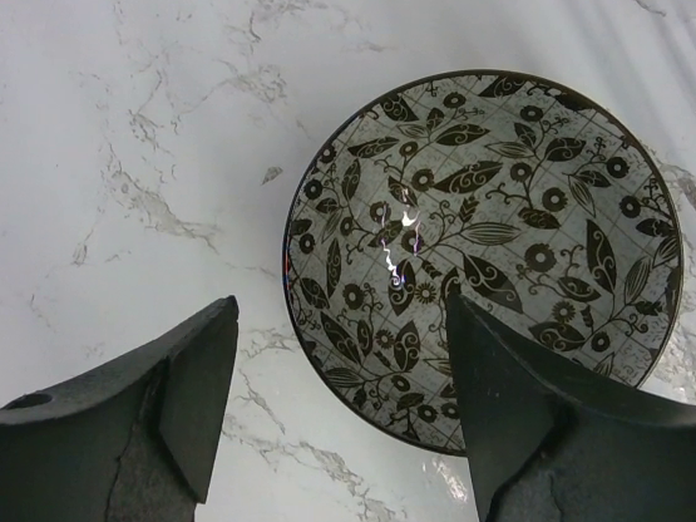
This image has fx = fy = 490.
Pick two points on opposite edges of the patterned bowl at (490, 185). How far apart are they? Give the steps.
Real size ~ 11.6 cm
Edges: (294, 323), (662, 180)
Size in the image = sqrt((662 - 294)**2 + (323 - 180)**2) = 395 px
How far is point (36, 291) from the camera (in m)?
0.259
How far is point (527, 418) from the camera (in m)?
0.083
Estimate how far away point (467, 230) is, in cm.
19.4
